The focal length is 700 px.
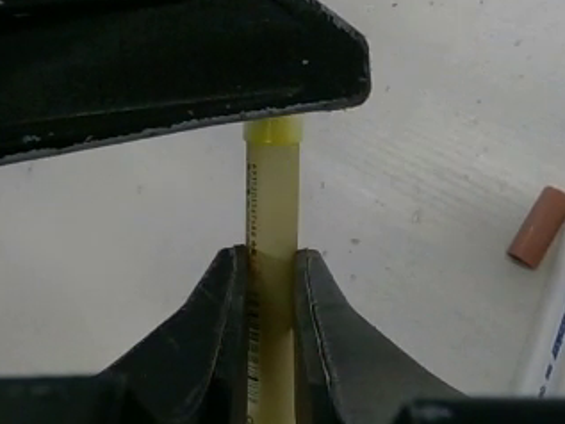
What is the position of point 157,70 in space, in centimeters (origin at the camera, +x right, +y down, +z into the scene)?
(-2.1, -2.4, 11.5)

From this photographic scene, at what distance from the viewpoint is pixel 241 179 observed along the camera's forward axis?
1.150 ft

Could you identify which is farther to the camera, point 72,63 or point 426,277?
point 426,277

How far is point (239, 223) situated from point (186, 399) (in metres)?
0.270

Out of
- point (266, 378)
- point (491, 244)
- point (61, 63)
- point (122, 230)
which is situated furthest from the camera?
point (122, 230)

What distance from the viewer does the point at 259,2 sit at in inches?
4.51

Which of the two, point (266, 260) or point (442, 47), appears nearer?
point (266, 260)

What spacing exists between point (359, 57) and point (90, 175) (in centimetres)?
31.3

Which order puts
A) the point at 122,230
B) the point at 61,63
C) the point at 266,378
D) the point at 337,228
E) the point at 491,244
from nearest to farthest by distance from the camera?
1. the point at 61,63
2. the point at 266,378
3. the point at 491,244
4. the point at 337,228
5. the point at 122,230

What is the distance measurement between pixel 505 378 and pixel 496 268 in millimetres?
41

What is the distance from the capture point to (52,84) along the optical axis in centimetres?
11.3

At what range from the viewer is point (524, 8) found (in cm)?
30.2

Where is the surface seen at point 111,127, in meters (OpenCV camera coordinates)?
(-0.028, -0.014, 0.115)

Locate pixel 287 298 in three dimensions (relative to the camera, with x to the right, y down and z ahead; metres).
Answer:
(0.001, 0.016, 0.134)

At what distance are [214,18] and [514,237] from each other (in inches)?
7.70

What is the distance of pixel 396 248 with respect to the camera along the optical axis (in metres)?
0.299

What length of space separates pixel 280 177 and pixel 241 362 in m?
0.060

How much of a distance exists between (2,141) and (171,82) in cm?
2.9

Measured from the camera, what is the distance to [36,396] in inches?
1.37

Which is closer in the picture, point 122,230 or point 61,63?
point 61,63

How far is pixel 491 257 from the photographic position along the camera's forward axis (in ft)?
0.913

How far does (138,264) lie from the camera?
0.367 m

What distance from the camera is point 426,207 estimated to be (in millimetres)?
298
